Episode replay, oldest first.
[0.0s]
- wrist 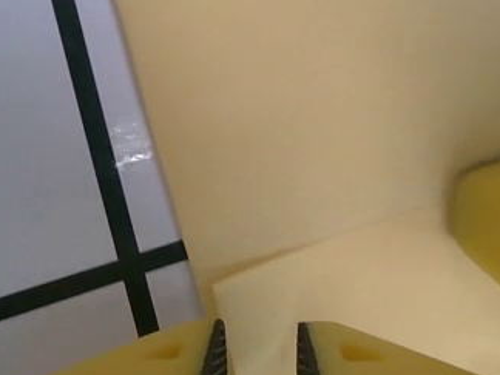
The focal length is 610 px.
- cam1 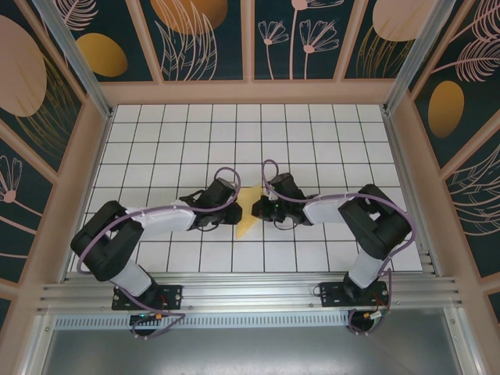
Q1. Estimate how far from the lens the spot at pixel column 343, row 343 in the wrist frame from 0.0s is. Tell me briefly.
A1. Looks like 0.08 m.

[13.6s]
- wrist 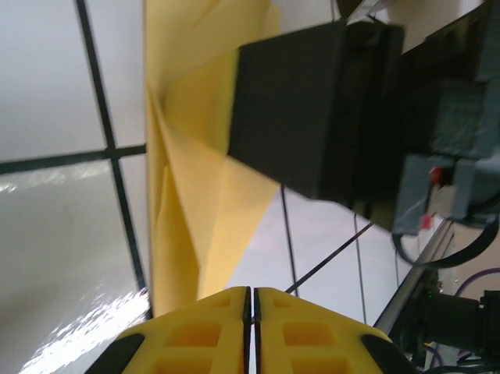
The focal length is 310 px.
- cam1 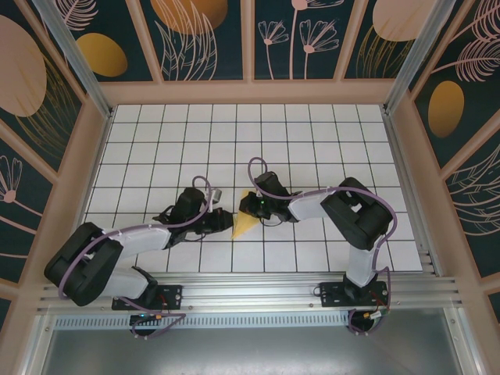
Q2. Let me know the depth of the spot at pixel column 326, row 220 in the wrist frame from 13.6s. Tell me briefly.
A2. Maybe 0.23 m.

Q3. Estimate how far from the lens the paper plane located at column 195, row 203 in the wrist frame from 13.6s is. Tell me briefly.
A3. I'd say 0.14 m.

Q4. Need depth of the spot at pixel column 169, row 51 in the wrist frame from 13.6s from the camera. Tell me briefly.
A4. It's about 0.13 m away.

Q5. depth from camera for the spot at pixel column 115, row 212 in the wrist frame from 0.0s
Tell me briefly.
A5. Estimated at 0.11 m.

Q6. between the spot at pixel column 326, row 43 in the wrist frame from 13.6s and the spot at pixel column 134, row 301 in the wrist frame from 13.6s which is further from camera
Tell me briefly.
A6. That would be the spot at pixel column 134, row 301 in the wrist frame from 13.6s.

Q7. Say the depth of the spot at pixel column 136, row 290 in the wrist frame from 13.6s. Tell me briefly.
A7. Maybe 0.12 m.

